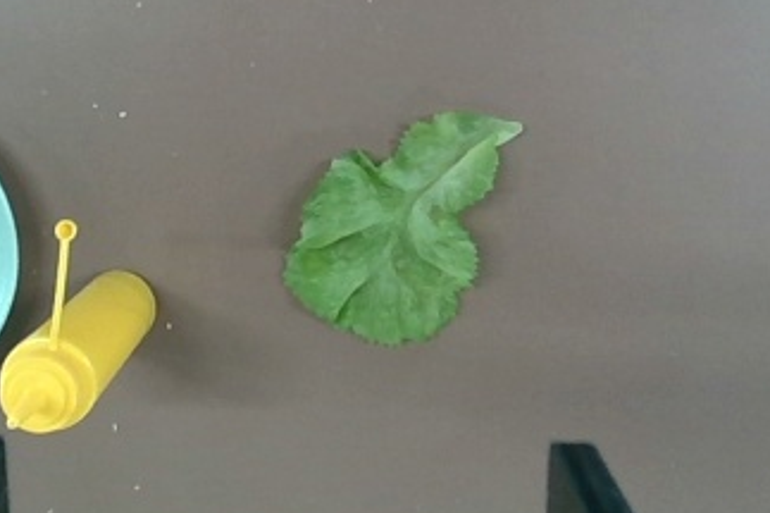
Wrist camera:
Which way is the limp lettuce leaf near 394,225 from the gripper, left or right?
right
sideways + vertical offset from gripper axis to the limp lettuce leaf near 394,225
right by 4 centimeters; down by 5 centimeters
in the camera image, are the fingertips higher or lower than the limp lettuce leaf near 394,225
lower
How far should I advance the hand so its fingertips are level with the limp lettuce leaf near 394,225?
approx. 40 centimeters
